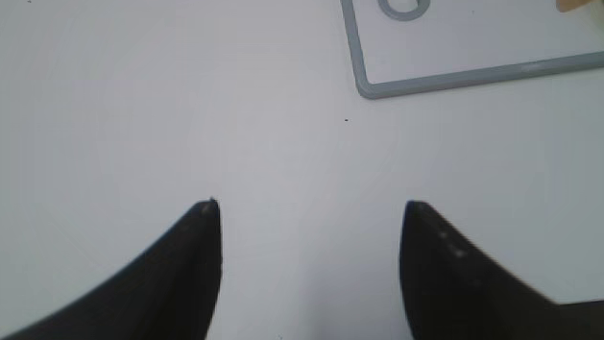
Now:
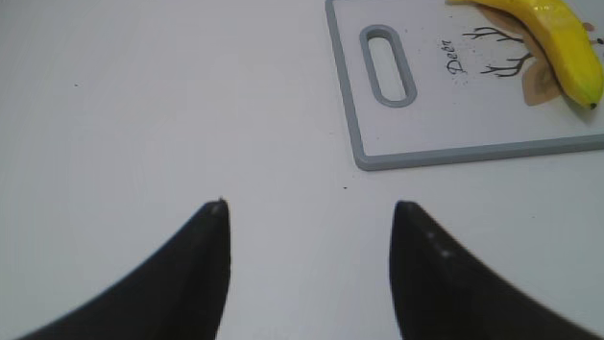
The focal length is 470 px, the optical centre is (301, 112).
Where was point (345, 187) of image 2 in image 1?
[346, 120]
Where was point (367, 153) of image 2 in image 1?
[370, 80]
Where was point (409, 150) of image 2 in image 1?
[419, 74]
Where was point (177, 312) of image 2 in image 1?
on the gripper
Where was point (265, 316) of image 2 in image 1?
[266, 265]
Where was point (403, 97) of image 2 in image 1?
[414, 7]
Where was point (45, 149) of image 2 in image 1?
[8, 84]
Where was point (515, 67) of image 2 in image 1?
out of view
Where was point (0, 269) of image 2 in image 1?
out of view
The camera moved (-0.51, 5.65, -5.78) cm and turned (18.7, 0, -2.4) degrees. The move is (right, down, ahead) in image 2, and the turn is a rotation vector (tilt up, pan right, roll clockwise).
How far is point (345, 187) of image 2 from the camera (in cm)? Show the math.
Match in image 1: (346, 120)
Lens distortion: small
Corrected for the turn = (346, 120) rotated by (-18.7, 0, 2.4) degrees = (345, 282)
Disparity in y = 282 - 187 = 95 px
Pixels from centre = 282 - 112 = 170 px
Depth = (focal length × move down - pixels from centre × move ahead) / disparity = (470 × 5.65 - 170 × (-5.78)) / 95 = (2655.5 - (-982.6)) / 95 = 3638.1 / 95 = 38.3 cm
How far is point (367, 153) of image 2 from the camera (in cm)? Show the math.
Match in image 1: (370, 80)
Lens distortion: small
Corrected for the turn = (370, 80) rotated by (-18.7, 0, 2.4) degrees = (370, 239)
Disparity in y = 239 - 153 = 86 px
Pixels from centre = 239 - 112 = 127 px
Depth = (focal length × move down - pixels from centre × move ahead) / disparity = (470 × 5.65 - 127 × (-5.78)) / 86 = (2655.5 - (-734.06)) / 86 = 3389.56 / 86 = 39.4 cm
